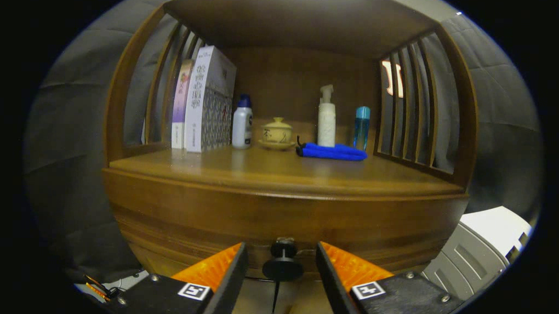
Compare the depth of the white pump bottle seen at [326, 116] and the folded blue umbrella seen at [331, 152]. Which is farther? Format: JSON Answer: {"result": "white pump bottle"}
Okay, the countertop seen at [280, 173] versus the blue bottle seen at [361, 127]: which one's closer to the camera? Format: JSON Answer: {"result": "countertop"}
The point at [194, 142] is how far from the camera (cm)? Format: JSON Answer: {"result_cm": 31.0}
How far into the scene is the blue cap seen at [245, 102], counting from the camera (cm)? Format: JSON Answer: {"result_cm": 37.6}
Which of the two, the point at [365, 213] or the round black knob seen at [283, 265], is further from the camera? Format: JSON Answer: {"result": "point at [365, 213]"}
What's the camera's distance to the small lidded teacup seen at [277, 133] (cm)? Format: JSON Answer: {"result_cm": 39.0}
